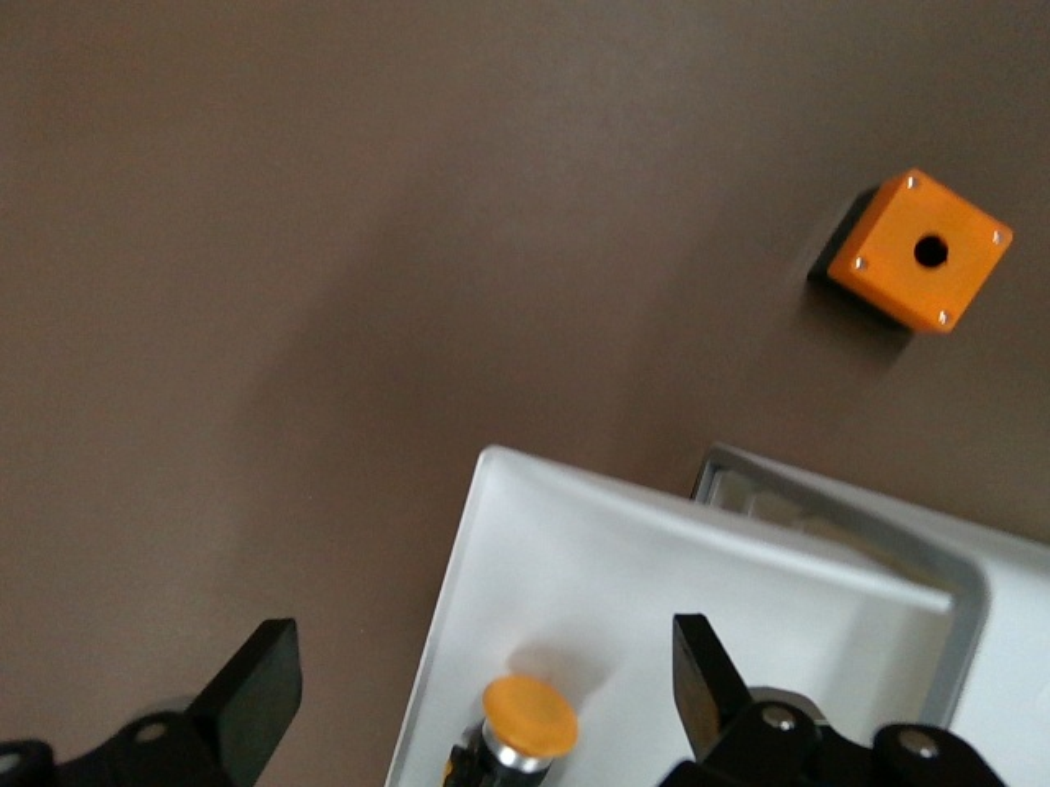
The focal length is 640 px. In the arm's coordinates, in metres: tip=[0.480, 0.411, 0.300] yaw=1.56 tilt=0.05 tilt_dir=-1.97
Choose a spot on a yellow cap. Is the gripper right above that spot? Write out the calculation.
Yellow cap: at (532, 718)
Going straight down, the gripper lands at: (508, 529)
Gap right in the image ~ 0.009 m
Gap up in the image ~ -0.074 m
Image right, in the arm's axes = (cos(yaw), sin(yaw)) = (cos(1.56), sin(1.56)) = (0.011, 1.000)
Image up, in the arm's axes = (-sin(yaw), cos(yaw)) = (-1.000, 0.011)
Move = gap right * image right + gap up * image up = 0.009 * (0.011, 1.000) + (-0.074) * (-1.000, 0.011) = (0.074, 0.008) m
Target = tip + move = (0.480, 0.411) + (0.074, 0.008) = (0.554, 0.419) m
Length of the move = sqrt(0.074**2 + 0.008**2) = 0.074 m
Lined up (within 0.02 m)? 0.074 >= 0.02, so no
